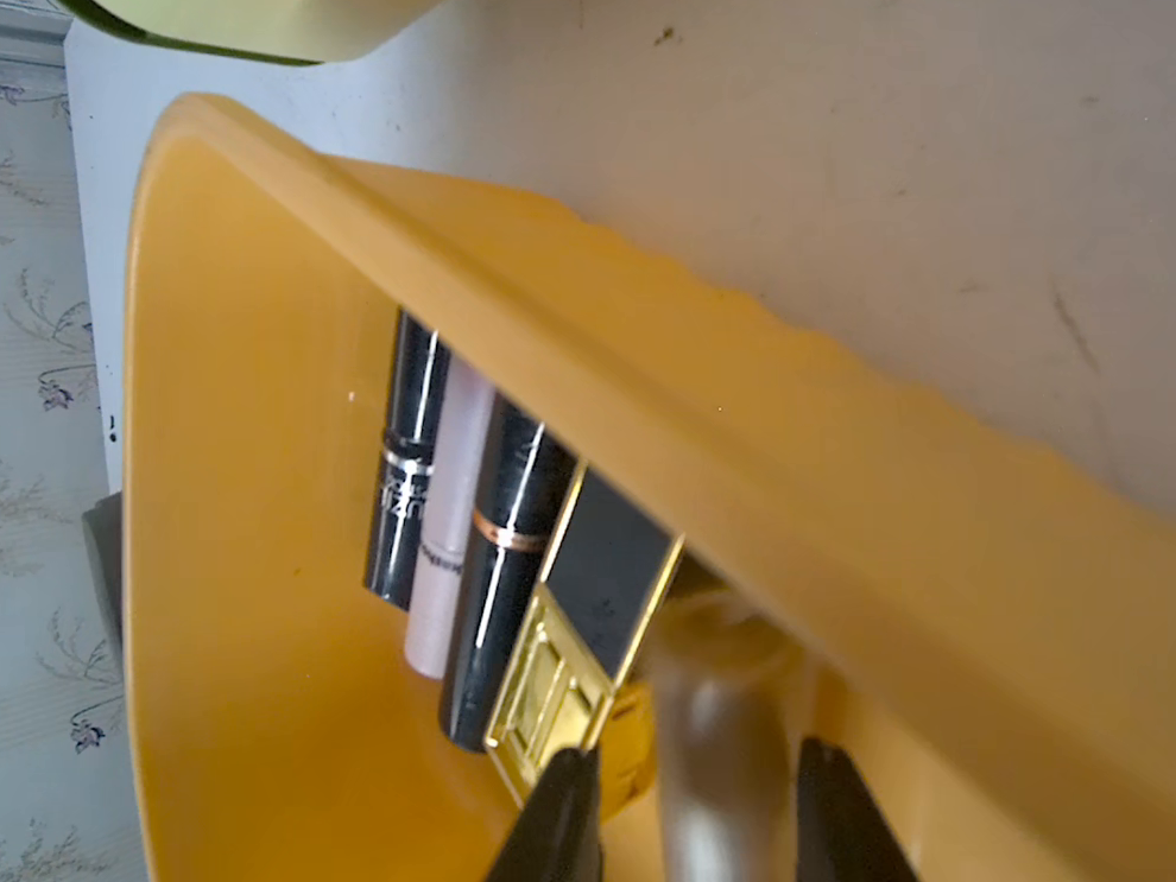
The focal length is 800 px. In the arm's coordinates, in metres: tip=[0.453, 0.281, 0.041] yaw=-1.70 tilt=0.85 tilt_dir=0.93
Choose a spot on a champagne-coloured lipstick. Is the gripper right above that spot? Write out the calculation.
Champagne-coloured lipstick: pixel (716, 863)
Spot straight below the gripper: (754, 747)
Offset right in the picture ~ -0.005 m
Offset up in the picture ~ -0.017 m
Picture right, in the arm's axes = (cos(yaw), sin(yaw)) = (cos(-1.70), sin(-1.70)) = (-0.129, -0.992)
Picture up, in the arm's axes = (-sin(yaw), cos(yaw)) = (0.992, -0.129)
Move = offset right * picture right + offset up * picture up = -0.005 * (-0.129, -0.992) + (-0.017) * (0.992, -0.129) = (-0.016, 0.007) m
New position = tip + move = (0.453, 0.281) + (-0.016, 0.007) = (0.437, 0.288) m
Distance to move = sqrt((-0.016)**2 + 0.007**2) = 0.017 m
Lined up (within 0.02 m)? 0.017 < 0.02, so yes
